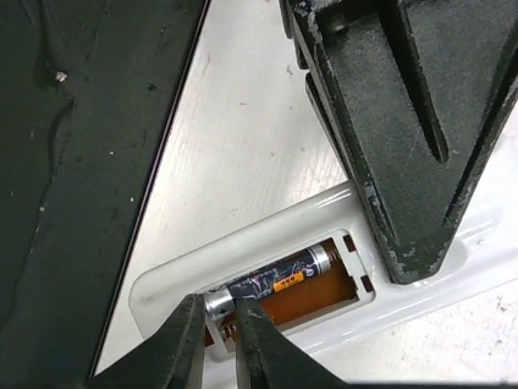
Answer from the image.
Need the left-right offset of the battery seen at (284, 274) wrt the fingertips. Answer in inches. right: 0.8
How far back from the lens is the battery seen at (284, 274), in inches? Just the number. 5.9
